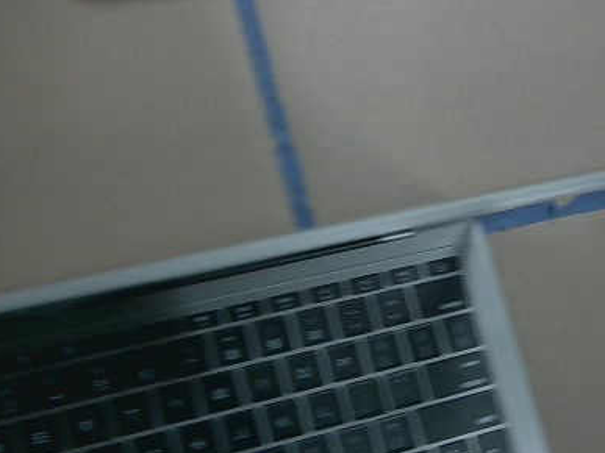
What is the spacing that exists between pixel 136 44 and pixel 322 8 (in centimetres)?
9.2

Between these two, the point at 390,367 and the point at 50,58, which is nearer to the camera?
the point at 390,367

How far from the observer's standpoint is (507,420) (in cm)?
32.7

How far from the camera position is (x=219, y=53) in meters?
0.360

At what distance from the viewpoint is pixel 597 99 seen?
373mm

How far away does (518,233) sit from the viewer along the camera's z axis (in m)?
0.353

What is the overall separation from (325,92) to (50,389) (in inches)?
7.28

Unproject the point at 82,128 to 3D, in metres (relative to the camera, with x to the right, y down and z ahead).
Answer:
(-0.100, -0.044, 0.347)

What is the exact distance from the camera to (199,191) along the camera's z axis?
0.345 m

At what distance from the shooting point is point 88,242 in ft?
1.102

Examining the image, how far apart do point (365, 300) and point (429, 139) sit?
8.8 centimetres

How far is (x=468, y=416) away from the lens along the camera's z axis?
326mm

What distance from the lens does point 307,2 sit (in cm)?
37.0

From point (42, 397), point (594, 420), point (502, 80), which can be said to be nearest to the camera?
point (42, 397)

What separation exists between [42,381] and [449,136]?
0.219m

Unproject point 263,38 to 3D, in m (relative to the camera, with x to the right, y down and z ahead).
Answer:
(-0.018, -0.091, 0.364)

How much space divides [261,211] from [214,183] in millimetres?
25

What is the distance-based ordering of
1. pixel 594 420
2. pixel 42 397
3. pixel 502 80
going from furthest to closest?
pixel 502 80 → pixel 594 420 → pixel 42 397

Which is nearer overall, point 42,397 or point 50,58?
point 42,397

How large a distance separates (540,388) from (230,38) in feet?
0.738

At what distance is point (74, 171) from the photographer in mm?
342

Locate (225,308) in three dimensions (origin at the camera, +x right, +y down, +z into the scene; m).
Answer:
(-0.034, 0.037, 0.329)
